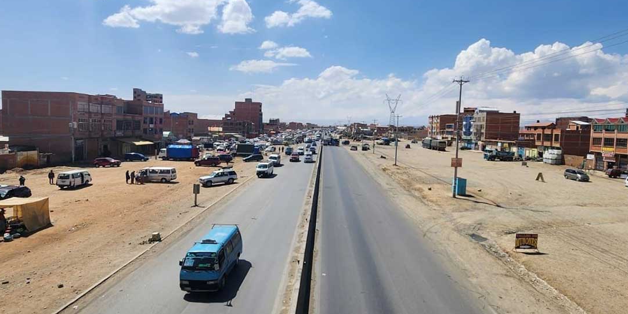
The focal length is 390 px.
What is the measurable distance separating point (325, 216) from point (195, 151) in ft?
160

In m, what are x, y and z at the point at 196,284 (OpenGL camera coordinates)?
(-3.90, -4.24, -12.96)

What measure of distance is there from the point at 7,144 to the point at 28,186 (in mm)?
25551

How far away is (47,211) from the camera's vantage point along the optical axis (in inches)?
977

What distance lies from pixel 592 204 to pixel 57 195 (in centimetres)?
4879

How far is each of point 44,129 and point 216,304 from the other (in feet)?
207

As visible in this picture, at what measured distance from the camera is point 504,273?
1700 cm

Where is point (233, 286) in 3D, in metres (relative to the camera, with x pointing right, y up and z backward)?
(-2.93, -4.69, -14.11)

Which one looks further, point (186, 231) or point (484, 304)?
point (186, 231)

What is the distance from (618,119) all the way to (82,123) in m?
86.0

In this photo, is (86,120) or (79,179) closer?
(79,179)

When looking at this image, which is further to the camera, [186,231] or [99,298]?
[186,231]

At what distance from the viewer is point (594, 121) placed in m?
64.4

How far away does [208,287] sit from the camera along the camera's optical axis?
42.6 feet

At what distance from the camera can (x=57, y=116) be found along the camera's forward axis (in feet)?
203

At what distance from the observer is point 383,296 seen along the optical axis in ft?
45.4

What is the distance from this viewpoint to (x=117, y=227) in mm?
24022

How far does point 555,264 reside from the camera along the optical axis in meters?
18.3

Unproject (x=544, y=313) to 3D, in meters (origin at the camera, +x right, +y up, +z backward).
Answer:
(7.84, -5.32, -13.06)

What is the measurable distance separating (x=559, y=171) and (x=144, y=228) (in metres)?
63.7

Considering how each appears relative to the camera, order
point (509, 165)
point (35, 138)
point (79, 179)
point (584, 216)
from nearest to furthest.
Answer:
point (584, 216) → point (79, 179) → point (35, 138) → point (509, 165)

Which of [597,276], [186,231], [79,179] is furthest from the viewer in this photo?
[79,179]

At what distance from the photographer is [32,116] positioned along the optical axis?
6163 cm
